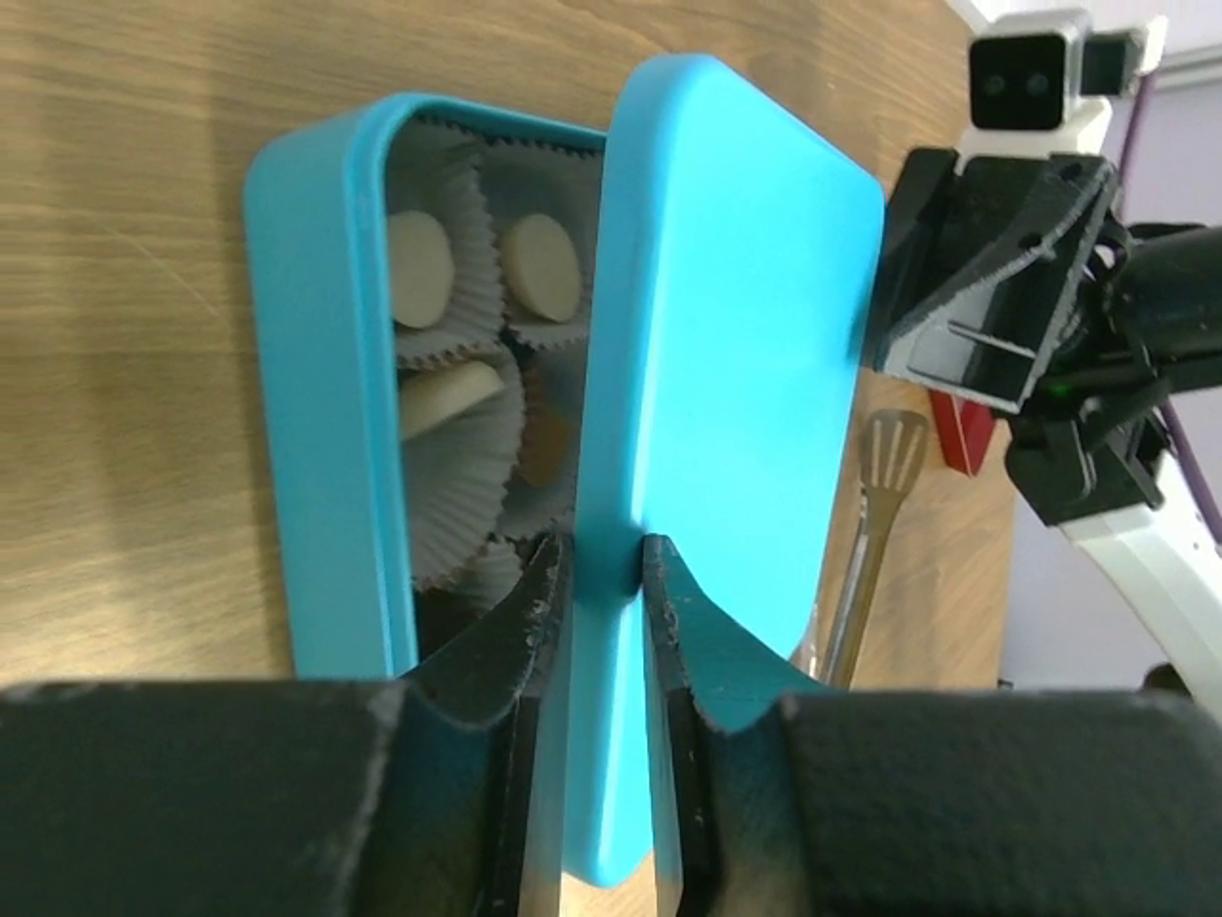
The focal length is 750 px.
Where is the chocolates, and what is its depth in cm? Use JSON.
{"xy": [539, 264], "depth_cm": 24.0}
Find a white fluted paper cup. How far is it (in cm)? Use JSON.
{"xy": [461, 449], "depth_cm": 22.4}
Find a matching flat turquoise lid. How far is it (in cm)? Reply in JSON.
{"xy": [736, 383], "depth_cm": 18.3}
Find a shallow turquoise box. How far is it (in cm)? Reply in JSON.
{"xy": [316, 383], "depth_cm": 17.4}
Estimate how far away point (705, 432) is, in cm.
17.2
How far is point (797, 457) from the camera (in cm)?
24.6
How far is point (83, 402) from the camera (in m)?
0.170
